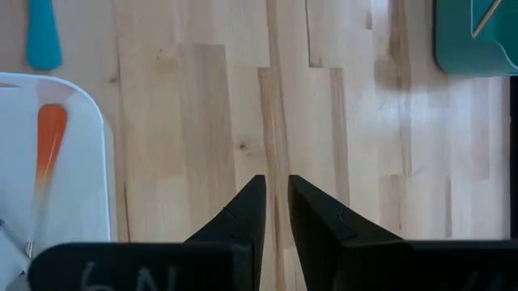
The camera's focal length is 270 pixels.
[INFO] the white tray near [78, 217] offset left or right of the fingertips: 0.15 m to the left
[INFO] required vertical TCP shift to the white tray, wrist frame: 0.07 m down
[INFO] the white tray depth: 0.20 m
